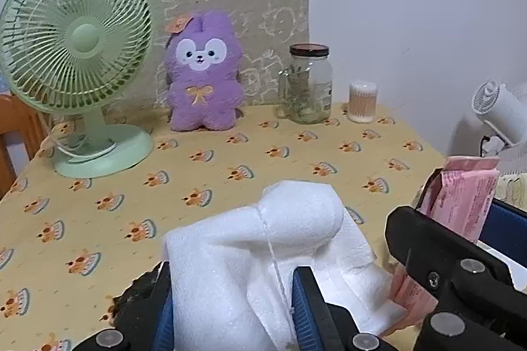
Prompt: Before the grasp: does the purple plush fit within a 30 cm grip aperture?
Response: Yes.

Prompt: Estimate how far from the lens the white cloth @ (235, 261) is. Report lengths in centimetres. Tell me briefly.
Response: Measured from the camera, the white cloth @ (235, 261) is 10.4 cm away.

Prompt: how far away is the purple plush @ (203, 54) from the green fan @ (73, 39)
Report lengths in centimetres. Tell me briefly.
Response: The 3D distance between the green fan @ (73, 39) and the purple plush @ (203, 54) comes to 27.0 cm.

